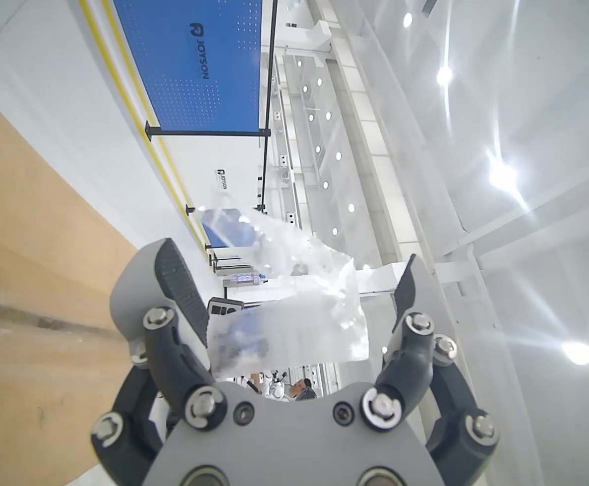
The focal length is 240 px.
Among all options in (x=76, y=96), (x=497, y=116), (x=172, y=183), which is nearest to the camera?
(x=76, y=96)

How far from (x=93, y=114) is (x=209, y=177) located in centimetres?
151.9

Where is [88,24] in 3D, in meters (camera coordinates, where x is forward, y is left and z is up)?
(1.284, 1.235, 1.306)

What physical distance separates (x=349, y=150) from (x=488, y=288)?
691.8cm

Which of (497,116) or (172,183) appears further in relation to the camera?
(497,116)

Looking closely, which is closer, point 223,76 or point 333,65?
point 223,76

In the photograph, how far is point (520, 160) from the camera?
393.3 cm

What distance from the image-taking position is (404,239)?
7585 mm

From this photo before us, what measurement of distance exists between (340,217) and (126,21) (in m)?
8.40

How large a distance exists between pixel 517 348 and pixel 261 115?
230.35 inches

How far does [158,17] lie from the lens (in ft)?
4.75

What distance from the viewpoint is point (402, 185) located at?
315.95 inches

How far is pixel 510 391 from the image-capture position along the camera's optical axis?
13.762 feet

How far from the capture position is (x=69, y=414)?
17.9 cm

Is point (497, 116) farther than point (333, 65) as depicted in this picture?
No

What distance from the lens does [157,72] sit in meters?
1.76

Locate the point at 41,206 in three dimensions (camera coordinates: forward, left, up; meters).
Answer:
(0.172, 0.195, 0.029)

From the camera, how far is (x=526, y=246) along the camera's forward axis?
393.3cm

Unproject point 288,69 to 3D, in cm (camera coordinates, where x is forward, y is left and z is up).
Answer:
(1048.3, 29.1, 780.2)

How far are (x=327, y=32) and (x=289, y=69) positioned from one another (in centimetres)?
207.9

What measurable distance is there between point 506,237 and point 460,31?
14.525 feet

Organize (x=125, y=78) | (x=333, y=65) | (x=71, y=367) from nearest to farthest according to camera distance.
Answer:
(x=71, y=367), (x=125, y=78), (x=333, y=65)

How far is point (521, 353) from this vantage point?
13.285 feet
